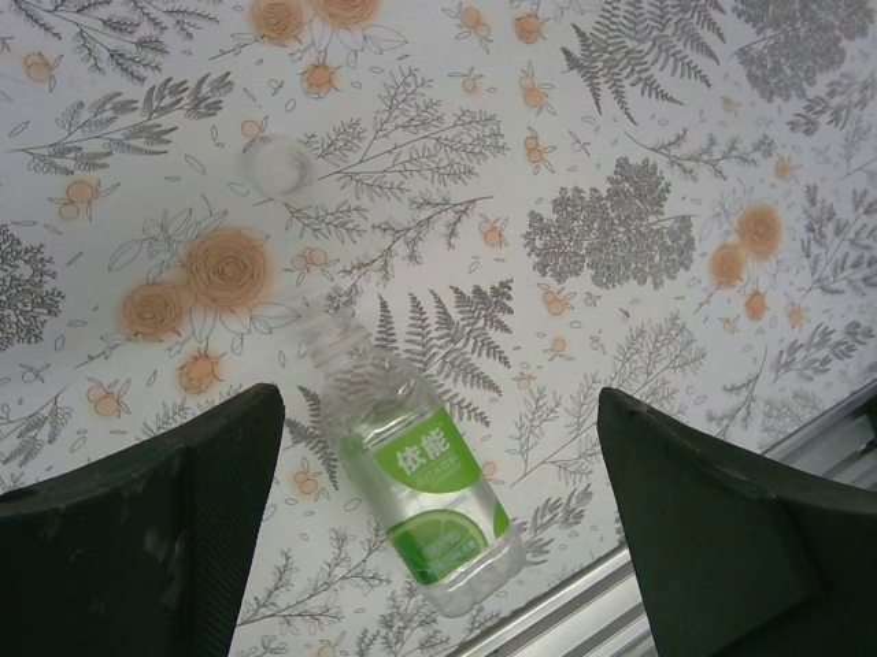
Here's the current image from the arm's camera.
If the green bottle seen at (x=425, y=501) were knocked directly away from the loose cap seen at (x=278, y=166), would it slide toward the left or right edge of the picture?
right
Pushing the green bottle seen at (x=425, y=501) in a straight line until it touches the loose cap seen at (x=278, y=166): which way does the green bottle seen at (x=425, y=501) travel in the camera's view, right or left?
left
